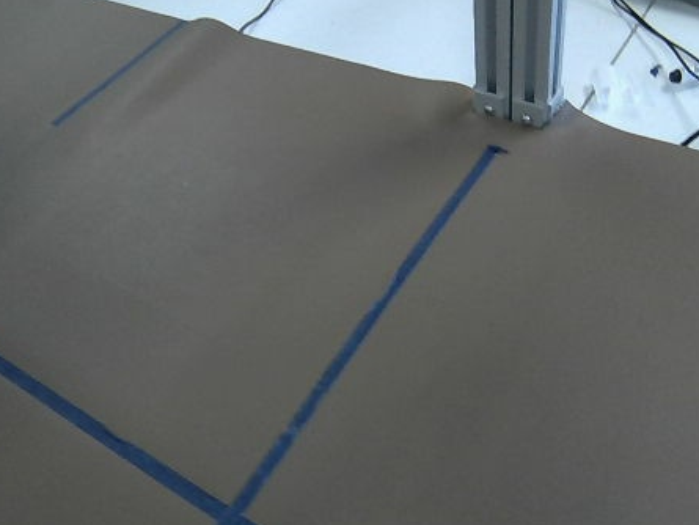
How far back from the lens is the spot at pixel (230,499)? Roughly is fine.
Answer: 420 millimeters.
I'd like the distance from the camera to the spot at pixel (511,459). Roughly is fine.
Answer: 408 millimeters.
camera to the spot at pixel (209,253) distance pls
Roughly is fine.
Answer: 552 millimeters.
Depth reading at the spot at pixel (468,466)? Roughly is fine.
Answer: 410 millimeters.
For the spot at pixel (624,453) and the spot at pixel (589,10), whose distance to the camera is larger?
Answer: The spot at pixel (589,10).
